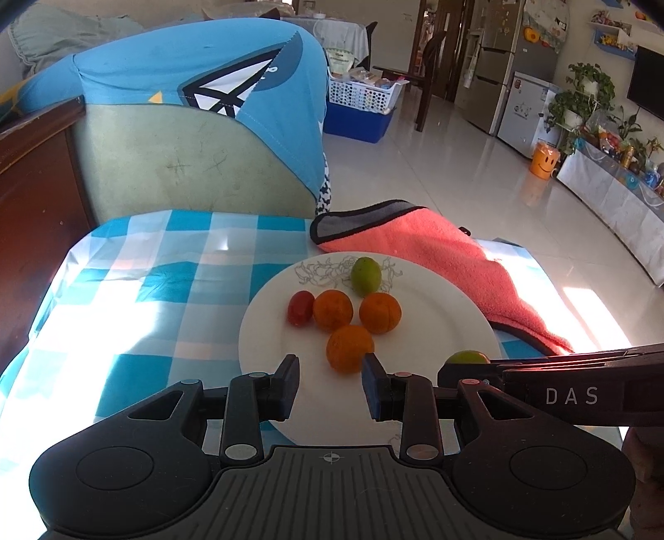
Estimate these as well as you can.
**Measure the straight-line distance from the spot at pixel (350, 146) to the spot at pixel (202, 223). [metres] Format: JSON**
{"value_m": 1.42}

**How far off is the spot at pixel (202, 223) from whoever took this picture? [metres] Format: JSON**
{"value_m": 0.34}

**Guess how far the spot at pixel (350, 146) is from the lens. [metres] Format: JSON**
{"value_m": 1.55}

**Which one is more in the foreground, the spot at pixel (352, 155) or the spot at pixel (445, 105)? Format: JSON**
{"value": "spot at pixel (352, 155)"}

